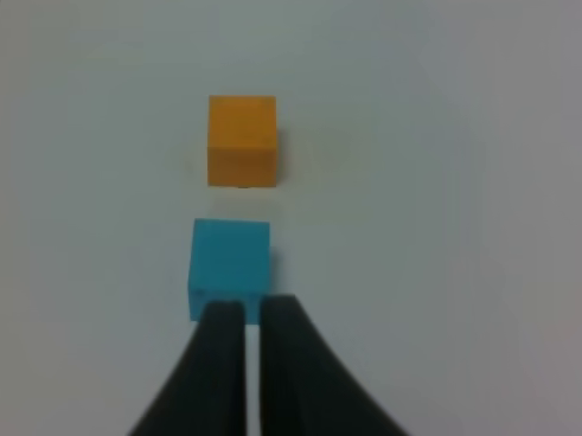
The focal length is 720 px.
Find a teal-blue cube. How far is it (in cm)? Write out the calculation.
Pixel: (231, 264)
Endpoints: (190, 269), (271, 273)
Span in the image = √((271 - 190)² + (273 - 269)²) = 81 px
Actual span ≈ 4.1 cm
Distance = focal length × actual span / span in the image = 720 × 4.1 / 81 = 36.4 cm
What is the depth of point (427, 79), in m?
0.50
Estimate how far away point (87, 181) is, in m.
0.44
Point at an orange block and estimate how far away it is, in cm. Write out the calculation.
Pixel: (241, 121)
Endpoints: (242, 96), (242, 186)
Span in the image = 186 - 96 = 90 px
Actual span ≈ 5.5 cm
Distance = focal length × actual span / span in the image = 720 × 5.5 / 90 = 44.0 cm
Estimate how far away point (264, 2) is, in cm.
54.7
